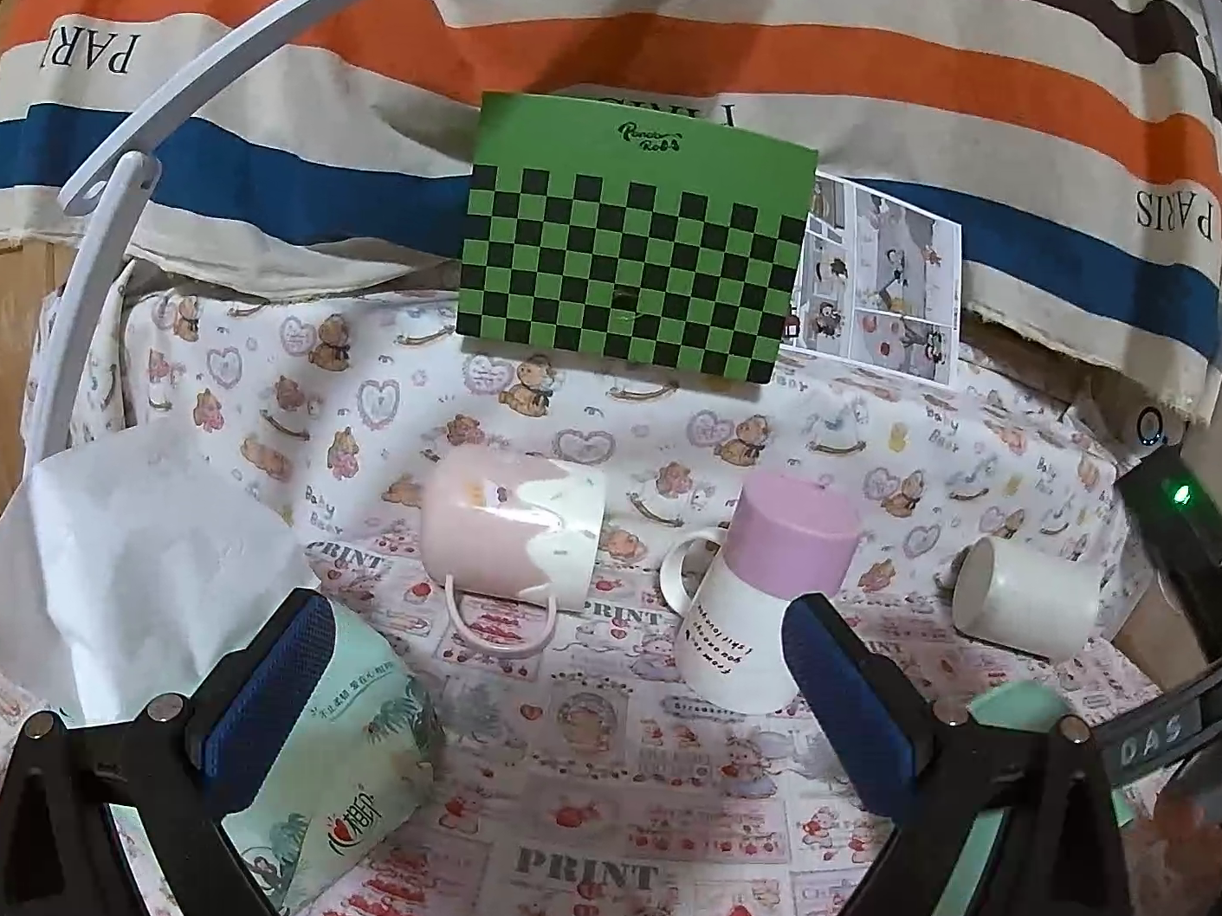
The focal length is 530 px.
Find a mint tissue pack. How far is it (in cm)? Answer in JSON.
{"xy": [332, 745], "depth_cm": 14.0}
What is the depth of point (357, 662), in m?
0.167
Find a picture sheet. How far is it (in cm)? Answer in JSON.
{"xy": [877, 287], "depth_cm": 36.0}
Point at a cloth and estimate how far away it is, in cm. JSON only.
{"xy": [600, 832], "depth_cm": 16.6}
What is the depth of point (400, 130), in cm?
29.0
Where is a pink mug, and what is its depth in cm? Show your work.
Position in the image: (514, 546)
Edges: (420, 539), (593, 568)
Apparent span = sqrt((593 - 420)^2 + (568 - 539)^2) = 175 px
Real span: about 8.8 cm
Depth = focal length * real span / apparent span = 530 * 8.8 / 175 = 26.7 cm
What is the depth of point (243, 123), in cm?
25.7
